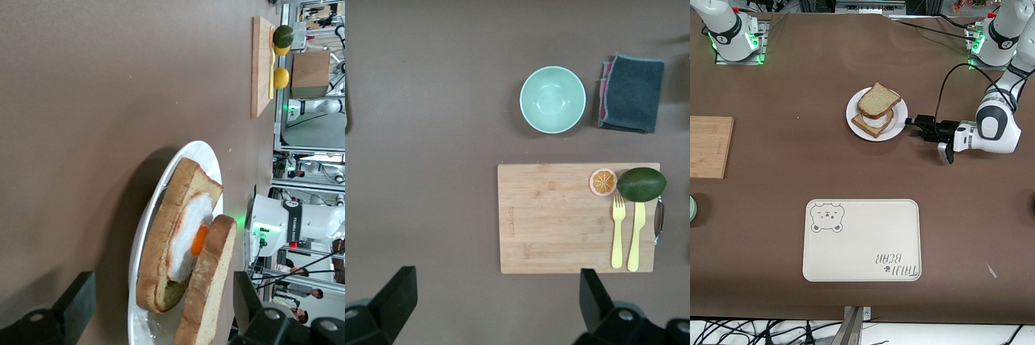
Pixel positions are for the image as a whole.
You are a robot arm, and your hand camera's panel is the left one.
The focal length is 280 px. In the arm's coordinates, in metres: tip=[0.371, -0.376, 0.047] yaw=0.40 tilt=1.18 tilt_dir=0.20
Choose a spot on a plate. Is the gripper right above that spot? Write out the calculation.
Plate: pixel (138, 251)
Where the gripper would land: (88, 261)
Gap right in the image: about 0.004 m
Gap up in the image: about 0.012 m
Image right, in the arm's axes = (cos(yaw), sin(yaw)) = (cos(0.40), sin(0.40)) = (0.921, 0.389)
Image up, in the arm's axes = (-sin(yaw), cos(yaw)) = (-0.389, 0.921)
Move = gap right * image right + gap up * image up = 0.004 * (0.921, 0.389) + 0.012 * (-0.389, 0.921) = (-0.001, 0.013) m
Target = tip + move = (0.371, -0.376) + (-0.001, 0.013) = (0.370, -0.363) m
Length of the move = sqrt((-0.001)^2 + 0.013^2) = 0.013 m
Lined up (within 0.02 m)? 0.013 < 0.02, so yes
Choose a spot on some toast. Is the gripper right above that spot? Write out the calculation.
Toast: pixel (165, 230)
Where the gripper would land: (88, 261)
Gap right in the image: about 0.061 m
Gap up in the image: about -0.001 m
Image right, in the arm's axes = (cos(yaw), sin(yaw)) = (cos(0.40), sin(0.40)) = (0.921, 0.389)
Image up, in the arm's axes = (-sin(yaw), cos(yaw)) = (-0.389, 0.921)
Move = gap right * image right + gap up * image up = 0.061 * (0.921, 0.389) + (-0.001) * (-0.389, 0.921) = (0.057, 0.023) m
Target = tip + move = (0.371, -0.376) + (0.057, 0.023) = (0.428, -0.353) m
Length of the move = sqrt(0.057^2 + 0.023^2) = 0.061 m
Lined up (within 0.02 m)? 0.061 >= 0.02, so no
